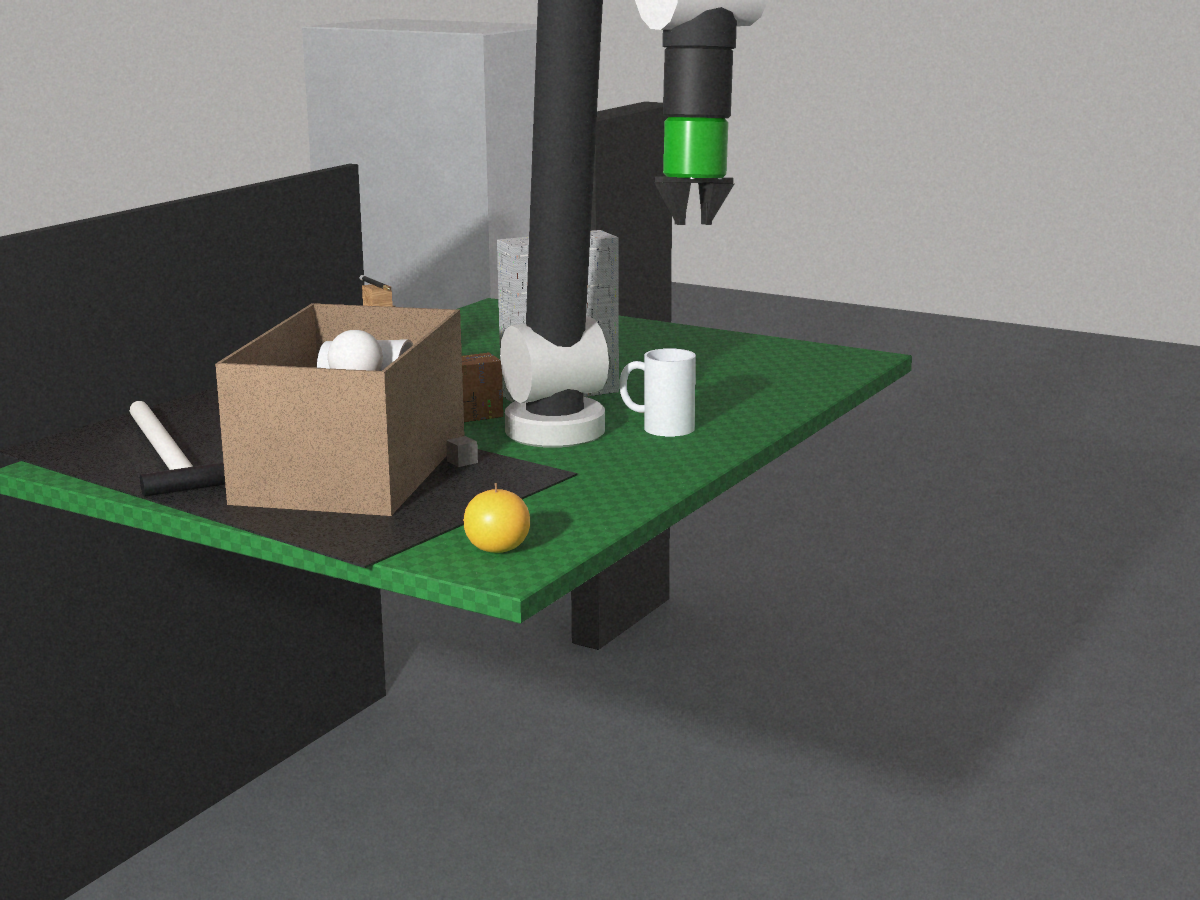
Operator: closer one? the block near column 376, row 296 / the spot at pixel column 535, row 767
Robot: The block near column 376, row 296
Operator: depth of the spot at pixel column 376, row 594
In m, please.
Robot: 3.28 metres
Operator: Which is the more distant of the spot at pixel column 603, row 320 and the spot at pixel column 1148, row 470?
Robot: The spot at pixel column 1148, row 470
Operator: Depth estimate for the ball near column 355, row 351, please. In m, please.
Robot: 2.00 metres
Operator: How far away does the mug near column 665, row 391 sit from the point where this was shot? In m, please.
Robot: 2.16 metres
